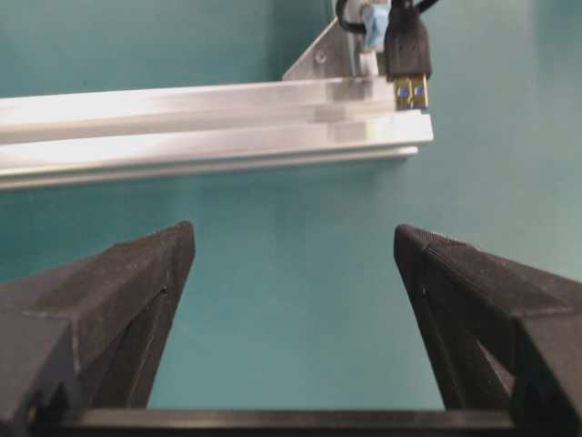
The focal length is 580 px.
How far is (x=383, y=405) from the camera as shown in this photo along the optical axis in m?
0.252

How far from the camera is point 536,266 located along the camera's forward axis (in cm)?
27.3

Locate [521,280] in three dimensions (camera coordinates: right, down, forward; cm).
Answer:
(4.7, 1.3, 11.2)

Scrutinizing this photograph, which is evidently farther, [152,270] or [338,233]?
[338,233]

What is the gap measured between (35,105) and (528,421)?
0.668 ft

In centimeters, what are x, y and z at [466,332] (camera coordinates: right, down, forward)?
(4.2, 2.7, 13.2)

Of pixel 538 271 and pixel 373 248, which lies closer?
pixel 538 271

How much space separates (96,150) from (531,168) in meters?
0.202

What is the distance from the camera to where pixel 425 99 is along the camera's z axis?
21.5cm

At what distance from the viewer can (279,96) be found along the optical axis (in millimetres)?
239

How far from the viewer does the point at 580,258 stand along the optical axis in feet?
0.907

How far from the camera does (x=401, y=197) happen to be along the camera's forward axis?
27.0 centimetres

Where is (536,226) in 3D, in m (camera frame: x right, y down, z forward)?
(0.122, 0.005, 0.276)

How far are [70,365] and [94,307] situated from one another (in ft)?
0.037

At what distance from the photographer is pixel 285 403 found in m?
0.247

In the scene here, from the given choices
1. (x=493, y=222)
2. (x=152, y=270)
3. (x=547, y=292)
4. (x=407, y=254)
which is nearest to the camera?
(x=547, y=292)

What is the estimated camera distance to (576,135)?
0.942 ft

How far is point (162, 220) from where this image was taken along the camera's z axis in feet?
0.832

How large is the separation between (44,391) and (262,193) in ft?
0.602

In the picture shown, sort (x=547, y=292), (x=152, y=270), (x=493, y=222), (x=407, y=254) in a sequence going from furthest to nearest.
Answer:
(x=493, y=222)
(x=407, y=254)
(x=152, y=270)
(x=547, y=292)

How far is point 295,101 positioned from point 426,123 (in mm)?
57

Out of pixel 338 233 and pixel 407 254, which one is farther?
pixel 338 233

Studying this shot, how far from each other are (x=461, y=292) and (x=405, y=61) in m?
0.121
